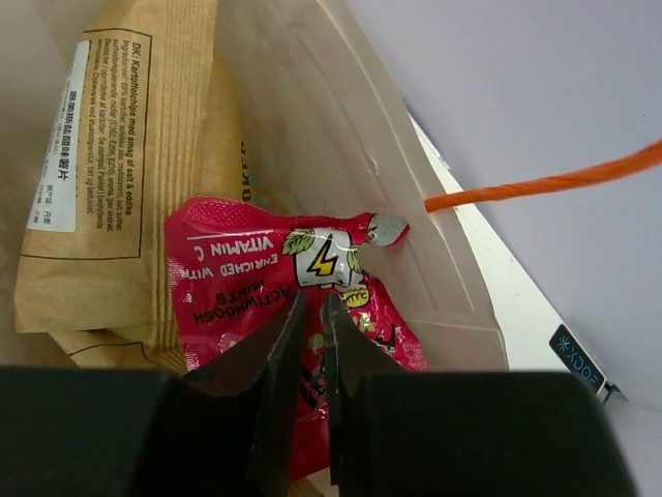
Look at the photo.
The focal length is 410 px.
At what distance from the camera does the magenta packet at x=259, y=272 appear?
~129 mm
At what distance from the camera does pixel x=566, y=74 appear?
~290 mm
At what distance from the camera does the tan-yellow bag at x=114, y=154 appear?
~126 mm
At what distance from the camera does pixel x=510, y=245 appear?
~476 mm
